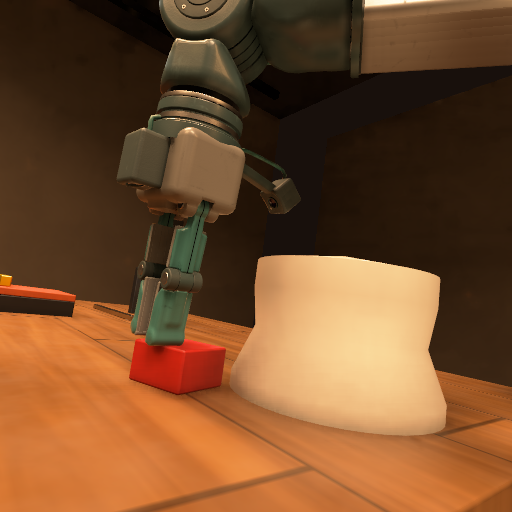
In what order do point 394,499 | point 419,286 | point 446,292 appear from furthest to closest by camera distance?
point 446,292 → point 419,286 → point 394,499

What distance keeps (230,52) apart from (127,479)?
261 millimetres

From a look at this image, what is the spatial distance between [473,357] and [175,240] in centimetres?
415.3

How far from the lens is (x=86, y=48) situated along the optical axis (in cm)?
354.2

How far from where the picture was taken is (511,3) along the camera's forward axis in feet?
0.661

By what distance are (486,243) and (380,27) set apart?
4.159 m

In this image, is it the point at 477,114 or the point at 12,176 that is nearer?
the point at 12,176

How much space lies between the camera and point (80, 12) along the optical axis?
3513mm

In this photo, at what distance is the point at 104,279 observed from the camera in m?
3.615

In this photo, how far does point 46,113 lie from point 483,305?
4544mm

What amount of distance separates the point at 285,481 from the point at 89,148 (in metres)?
3.936

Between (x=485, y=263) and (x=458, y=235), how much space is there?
0.412m

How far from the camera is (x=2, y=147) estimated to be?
3109 mm

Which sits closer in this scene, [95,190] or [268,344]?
[268,344]

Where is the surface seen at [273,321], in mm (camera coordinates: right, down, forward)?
(13, 48, 270)

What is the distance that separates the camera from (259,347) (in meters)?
0.271

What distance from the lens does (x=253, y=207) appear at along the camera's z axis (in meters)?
4.805

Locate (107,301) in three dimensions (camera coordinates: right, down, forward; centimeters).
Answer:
(-147.5, 45.2, 363.0)

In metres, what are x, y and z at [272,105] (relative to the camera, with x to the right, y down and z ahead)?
(0.216, -1.975, 4.793)

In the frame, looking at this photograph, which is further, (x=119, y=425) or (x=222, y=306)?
(x=222, y=306)

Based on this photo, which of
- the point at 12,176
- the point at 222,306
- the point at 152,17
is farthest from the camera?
the point at 222,306

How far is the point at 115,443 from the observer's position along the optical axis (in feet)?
0.520

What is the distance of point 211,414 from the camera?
215mm
